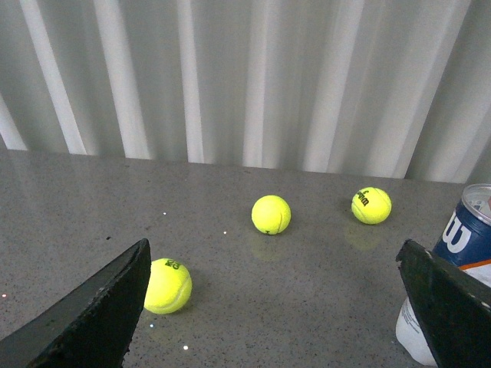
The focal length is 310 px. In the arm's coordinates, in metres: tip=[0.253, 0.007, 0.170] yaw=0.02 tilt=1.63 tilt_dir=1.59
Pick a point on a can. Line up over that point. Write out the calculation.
Can: at (464, 241)
Where the gripper would land: below the picture
Gap right in the picture ≈ 0.191 m
Gap up in the picture ≈ 0.139 m
Picture right, in the arm's axes = (cos(yaw), sin(yaw)) = (cos(0.02), sin(0.02)) = (1.000, 0.020)
Picture up, in the arm's axes = (-sin(yaw), cos(yaw)) = (-0.020, 1.000)
Move = gap right × picture right + gap up × picture up = 0.191 × (1.000, 0.020) + 0.139 × (-0.020, 1.000) = (0.188, 0.143) m
Target = tip + move = (0.253, 0.007) + (0.188, 0.143) = (0.441, 0.150) m
Length of the move = √(0.188² + 0.143²) = 0.236 m
Already lined up (within 0.02 m)? 0.236 ≥ 0.02, so no
